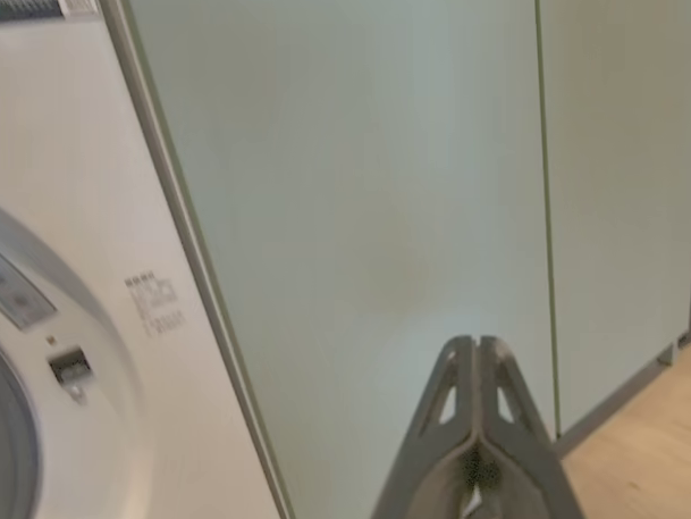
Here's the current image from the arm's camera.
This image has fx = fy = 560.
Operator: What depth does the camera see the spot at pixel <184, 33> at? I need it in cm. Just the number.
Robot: 40.2
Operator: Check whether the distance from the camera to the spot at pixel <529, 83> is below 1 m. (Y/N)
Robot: Y
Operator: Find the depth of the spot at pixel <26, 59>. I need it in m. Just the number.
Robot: 0.363
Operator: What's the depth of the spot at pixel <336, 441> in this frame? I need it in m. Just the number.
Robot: 0.561
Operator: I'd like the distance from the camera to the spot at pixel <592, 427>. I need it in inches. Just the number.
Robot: 36.9
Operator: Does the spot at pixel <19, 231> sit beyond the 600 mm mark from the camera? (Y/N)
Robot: N
